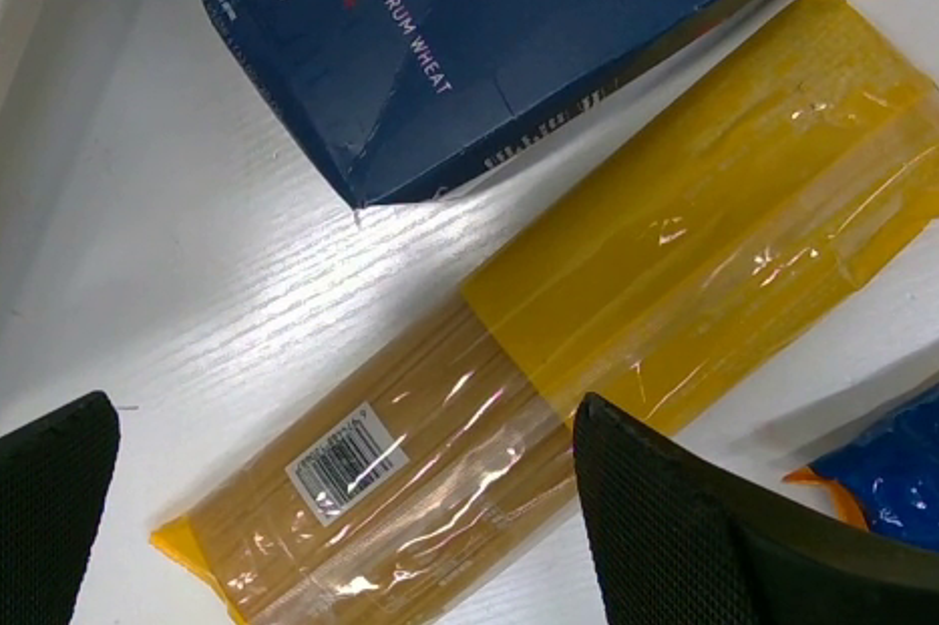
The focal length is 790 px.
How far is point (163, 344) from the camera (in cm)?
29.5
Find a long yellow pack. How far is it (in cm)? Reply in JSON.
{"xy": [799, 167], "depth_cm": 22.0}
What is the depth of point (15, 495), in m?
0.106
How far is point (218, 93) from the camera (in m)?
0.279
